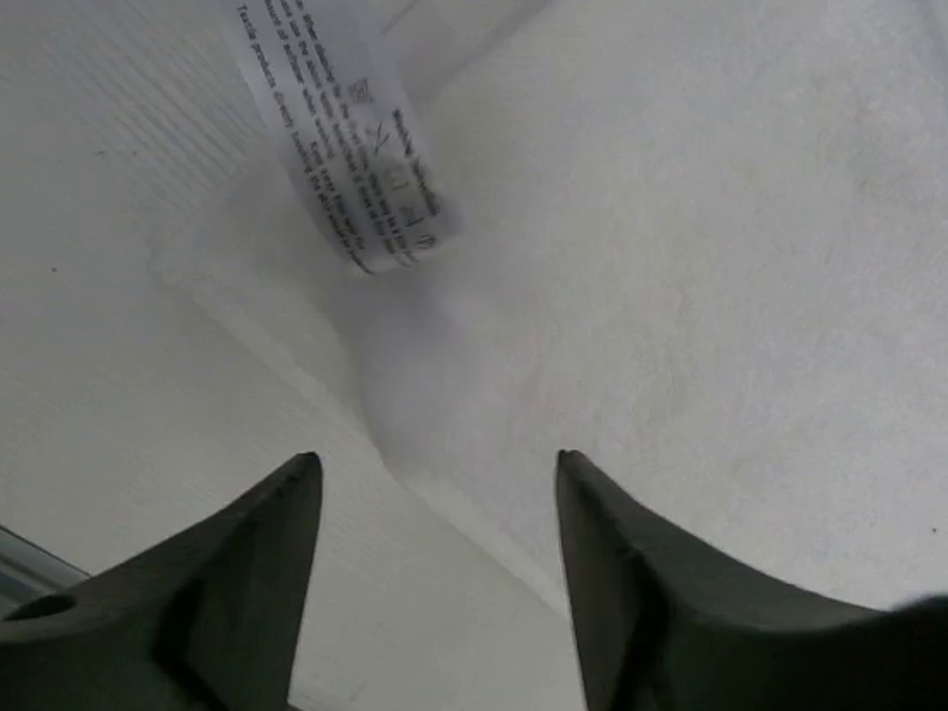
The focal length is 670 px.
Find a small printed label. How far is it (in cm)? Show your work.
Pixel: (327, 90)
Edges: (275, 140), (401, 86)
Size in pixels = √((401 - 275)² + (140 - 86)²) = 137 px
Physical size ≈ 3.6 cm
Distance = focal length × physical size / size in pixels = 670 × 3.6 / 137 = 17.6 cm
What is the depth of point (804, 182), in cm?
20.2
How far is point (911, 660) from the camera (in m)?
0.041
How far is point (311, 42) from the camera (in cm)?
16.7
